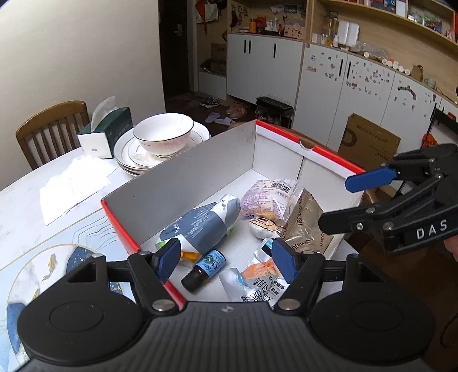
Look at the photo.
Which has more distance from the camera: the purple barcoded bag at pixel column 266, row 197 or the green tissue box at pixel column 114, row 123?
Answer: I'd go with the green tissue box.
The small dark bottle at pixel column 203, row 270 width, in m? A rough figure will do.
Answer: The small dark bottle at pixel column 203, row 270: about 0.03m.
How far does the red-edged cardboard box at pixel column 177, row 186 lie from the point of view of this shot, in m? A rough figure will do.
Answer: I'd say 0.30m.
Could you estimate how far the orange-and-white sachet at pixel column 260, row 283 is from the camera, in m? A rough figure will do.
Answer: 0.23m, roughly.
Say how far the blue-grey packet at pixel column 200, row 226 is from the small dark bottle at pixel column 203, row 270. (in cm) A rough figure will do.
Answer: approx 6cm
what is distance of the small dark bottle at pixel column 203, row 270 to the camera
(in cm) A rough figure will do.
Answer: The small dark bottle at pixel column 203, row 270 sits about 25cm away.
